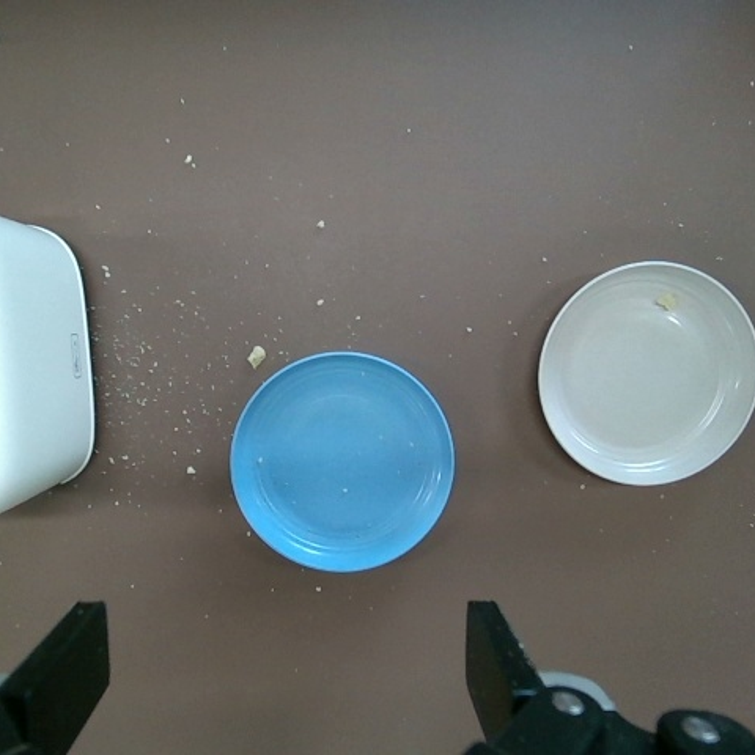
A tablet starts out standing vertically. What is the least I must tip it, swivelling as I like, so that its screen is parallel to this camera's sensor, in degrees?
84
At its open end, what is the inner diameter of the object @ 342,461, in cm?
18.5
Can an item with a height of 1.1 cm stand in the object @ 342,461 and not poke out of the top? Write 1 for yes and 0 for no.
1
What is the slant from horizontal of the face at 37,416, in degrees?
88
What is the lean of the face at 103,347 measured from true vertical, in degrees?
90
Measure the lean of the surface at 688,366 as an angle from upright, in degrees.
86
